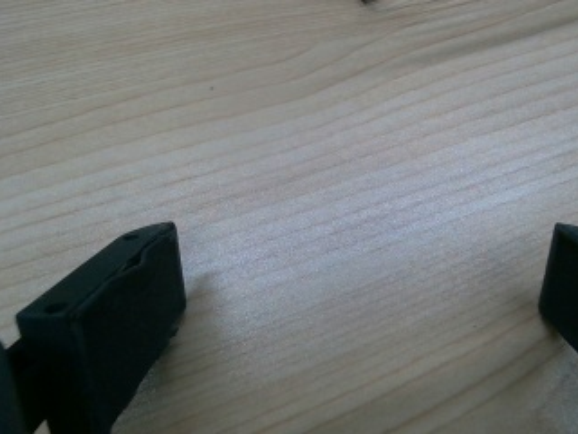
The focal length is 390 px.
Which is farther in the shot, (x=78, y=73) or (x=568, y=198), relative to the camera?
(x=78, y=73)

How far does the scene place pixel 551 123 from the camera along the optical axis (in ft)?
0.39

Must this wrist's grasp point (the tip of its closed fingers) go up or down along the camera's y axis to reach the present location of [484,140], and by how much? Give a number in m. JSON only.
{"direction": "up", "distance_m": 0.032}

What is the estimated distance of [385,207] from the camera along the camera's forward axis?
0.11 meters

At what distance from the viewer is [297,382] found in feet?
0.30

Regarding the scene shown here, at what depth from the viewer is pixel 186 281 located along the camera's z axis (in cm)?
10.4

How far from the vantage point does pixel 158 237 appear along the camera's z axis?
80 millimetres

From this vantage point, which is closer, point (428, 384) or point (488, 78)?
point (428, 384)

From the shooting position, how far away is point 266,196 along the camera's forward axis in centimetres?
11.4

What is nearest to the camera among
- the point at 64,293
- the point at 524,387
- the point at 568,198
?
the point at 64,293

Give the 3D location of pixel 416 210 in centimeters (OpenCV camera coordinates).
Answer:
(3.6, -0.2, 10.8)

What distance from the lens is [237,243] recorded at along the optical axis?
10.8 cm

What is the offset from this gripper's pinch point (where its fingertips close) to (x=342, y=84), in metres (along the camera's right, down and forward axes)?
(-0.001, -0.053, 0.020)

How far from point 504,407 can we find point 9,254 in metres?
0.13

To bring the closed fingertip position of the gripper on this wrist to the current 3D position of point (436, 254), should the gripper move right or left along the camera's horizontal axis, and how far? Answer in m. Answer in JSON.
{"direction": "right", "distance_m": 0.020}

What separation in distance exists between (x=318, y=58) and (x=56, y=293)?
0.363 feet

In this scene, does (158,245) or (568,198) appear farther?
(568,198)

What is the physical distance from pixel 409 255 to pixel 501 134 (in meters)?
0.05

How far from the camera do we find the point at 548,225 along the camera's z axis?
0.10 meters

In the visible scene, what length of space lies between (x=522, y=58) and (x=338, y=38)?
0.07 metres

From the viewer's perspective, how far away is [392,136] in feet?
0.40

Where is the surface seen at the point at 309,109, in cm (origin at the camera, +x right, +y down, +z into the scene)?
(0.7, -3.5, 12.8)

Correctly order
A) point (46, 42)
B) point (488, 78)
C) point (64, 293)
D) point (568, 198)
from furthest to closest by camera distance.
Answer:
point (46, 42) > point (488, 78) > point (568, 198) > point (64, 293)

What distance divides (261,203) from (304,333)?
1.52 inches

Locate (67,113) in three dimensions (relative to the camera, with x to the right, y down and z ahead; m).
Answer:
(-0.072, -0.034, 0.134)

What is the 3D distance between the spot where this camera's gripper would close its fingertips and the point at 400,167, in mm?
27

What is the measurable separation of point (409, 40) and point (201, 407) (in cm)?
13.4
